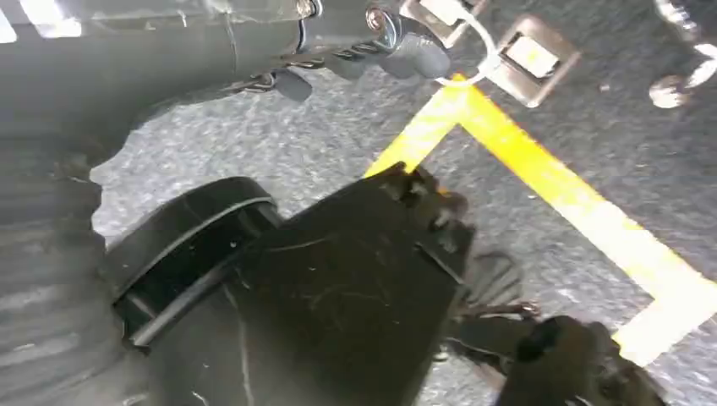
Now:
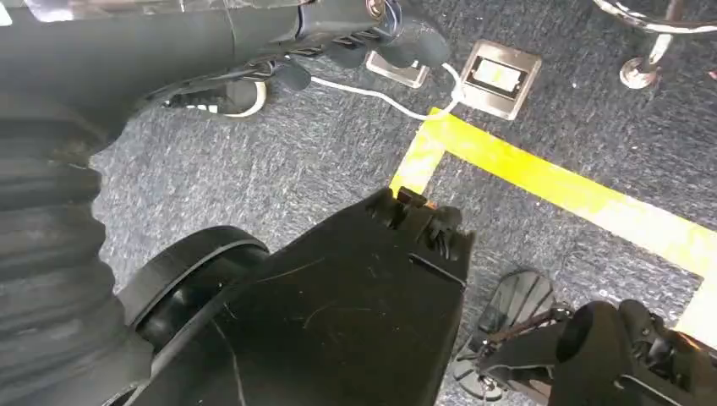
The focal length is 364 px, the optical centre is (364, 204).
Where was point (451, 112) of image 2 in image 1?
[474, 84]
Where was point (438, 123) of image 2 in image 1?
[457, 91]
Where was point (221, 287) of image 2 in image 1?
[234, 248]
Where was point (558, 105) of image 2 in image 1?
[582, 104]
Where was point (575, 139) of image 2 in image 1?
[587, 142]
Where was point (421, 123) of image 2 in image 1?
[441, 87]
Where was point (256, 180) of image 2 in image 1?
[258, 103]
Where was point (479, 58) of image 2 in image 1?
[519, 34]
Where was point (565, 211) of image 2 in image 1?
[554, 210]
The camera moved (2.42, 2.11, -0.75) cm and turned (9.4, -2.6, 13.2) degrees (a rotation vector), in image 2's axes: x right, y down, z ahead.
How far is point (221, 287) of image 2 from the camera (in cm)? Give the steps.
Same point in image 1: (234, 248)
Lens distortion: small
With the camera's turn undone = (234, 248) rotated by (-9.4, 2.6, -13.2) degrees = (268, 337)
Shift in y = 337 − 287 = 50 px
Pixels from centre = 337 − 204 = 133 px
Depth = (focal length × move down − pixels from centre × move ahead) ÷ shift = (364 × 2.11 − 133 × (-0.75)) ÷ 50 = (768.04 − (-99.75)) ÷ 50 = 867.79 ÷ 50 = 17.4 cm
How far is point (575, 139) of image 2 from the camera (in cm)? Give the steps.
Same point in image 1: (587, 142)
Lens distortion: small
With the camera's turn undone = (587, 142) rotated by (-9.4, 2.6, -13.2) degrees = (591, 150)
Shift in x = 591 − 575 = 16 px
Pixels from centre = 591 − 364 = 227 px
Depth = (focal length × move right − pixels from centre × move ahead) ÷ shift = (364 × 2.42 − 227 × (-0.75)) ÷ 16 = (880.88 − (-170.25)) ÷ 16 = 1051.13 ÷ 16 = 65.7 cm
